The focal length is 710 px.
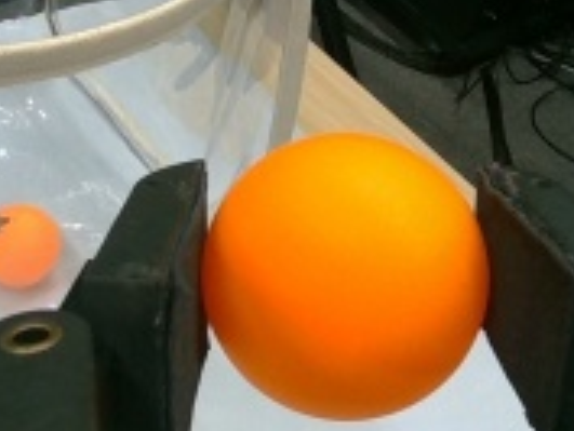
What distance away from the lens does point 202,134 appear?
45.0cm

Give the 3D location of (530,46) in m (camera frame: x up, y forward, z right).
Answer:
(0.452, 1.863, 0.650)

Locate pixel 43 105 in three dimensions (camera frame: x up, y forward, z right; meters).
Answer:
(0.069, 0.437, -0.152)

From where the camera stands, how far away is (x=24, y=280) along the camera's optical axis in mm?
338

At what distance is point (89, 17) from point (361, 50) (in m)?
1.282

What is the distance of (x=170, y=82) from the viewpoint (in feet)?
1.562

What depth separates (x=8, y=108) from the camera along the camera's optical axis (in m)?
0.427

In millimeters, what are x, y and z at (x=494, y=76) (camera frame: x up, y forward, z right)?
(350, 1748, 518)

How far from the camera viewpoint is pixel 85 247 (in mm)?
375

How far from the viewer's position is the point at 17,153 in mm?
407

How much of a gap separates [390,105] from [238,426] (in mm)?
1334

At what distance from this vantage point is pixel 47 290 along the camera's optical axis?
0.354 m

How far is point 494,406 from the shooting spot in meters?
0.367

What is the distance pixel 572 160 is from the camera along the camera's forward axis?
1593 mm
